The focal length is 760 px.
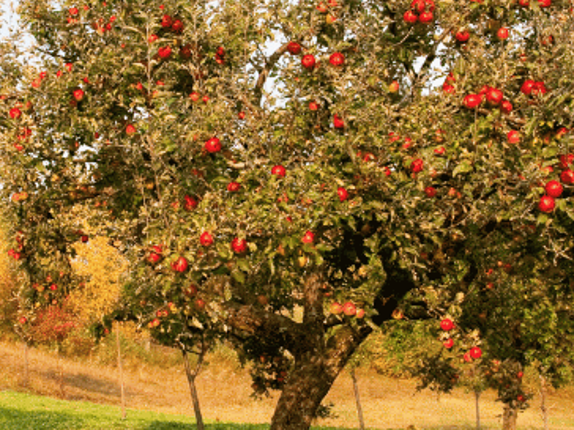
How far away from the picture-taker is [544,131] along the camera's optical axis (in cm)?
864

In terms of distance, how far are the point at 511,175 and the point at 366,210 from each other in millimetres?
1480

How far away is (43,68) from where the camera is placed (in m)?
9.67

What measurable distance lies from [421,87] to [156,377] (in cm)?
4130

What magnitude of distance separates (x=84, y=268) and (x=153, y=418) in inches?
440

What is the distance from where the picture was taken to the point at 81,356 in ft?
167

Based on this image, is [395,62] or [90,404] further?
[90,404]

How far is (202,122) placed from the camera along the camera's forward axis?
8349mm

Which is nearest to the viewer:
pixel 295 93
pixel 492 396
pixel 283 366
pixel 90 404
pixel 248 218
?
pixel 248 218

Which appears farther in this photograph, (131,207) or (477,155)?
(131,207)

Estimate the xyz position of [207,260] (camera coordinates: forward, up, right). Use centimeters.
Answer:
(765, -46, -82)

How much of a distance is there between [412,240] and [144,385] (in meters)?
38.7

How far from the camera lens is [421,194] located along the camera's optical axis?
794 cm

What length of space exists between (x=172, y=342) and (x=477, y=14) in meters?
5.87

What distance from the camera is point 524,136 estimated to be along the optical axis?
8171 mm

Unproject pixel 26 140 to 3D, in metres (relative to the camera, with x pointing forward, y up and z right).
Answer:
(8.65, 0.88, -3.10)

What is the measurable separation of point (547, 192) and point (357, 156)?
1809 mm

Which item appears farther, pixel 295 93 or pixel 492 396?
pixel 492 396

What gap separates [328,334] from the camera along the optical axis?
11.0 meters

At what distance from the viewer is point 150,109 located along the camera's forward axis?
28.7 feet

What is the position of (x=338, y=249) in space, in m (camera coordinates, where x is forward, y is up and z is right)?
(9.97, -0.43, 0.63)

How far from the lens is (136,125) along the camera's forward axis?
854 centimetres

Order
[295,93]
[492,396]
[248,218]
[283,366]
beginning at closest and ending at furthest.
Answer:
[248,218]
[295,93]
[283,366]
[492,396]
